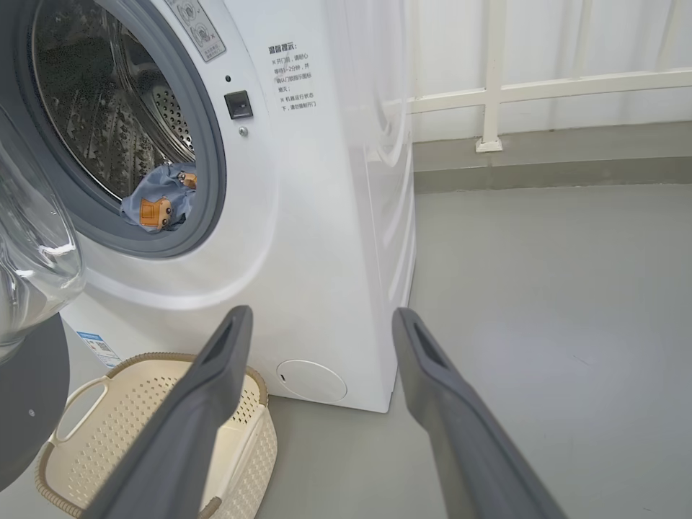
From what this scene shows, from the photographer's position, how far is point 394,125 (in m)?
0.47

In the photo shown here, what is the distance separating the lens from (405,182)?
574 millimetres

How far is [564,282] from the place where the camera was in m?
0.66

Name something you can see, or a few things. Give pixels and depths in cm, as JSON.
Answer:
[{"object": "white railing", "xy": [499, 86], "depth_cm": 92.0}]

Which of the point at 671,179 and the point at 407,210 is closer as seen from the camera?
the point at 407,210

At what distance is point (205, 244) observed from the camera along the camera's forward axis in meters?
0.41

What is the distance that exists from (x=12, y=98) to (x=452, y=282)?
28.81 inches

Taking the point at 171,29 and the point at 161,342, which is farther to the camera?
the point at 161,342

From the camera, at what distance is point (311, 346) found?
432 millimetres

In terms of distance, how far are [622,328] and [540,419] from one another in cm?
21.8

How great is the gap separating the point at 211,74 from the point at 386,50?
216mm

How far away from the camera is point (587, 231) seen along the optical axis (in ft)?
2.52

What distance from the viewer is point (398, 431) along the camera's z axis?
48.5 cm

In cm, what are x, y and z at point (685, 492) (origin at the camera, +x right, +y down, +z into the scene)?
(35.1, 24.2, 37.6)

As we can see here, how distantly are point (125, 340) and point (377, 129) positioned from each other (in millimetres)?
527

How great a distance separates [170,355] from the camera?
1.646 ft

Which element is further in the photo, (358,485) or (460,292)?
(460,292)

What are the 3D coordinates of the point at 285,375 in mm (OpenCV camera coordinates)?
(-84, 161, 490)
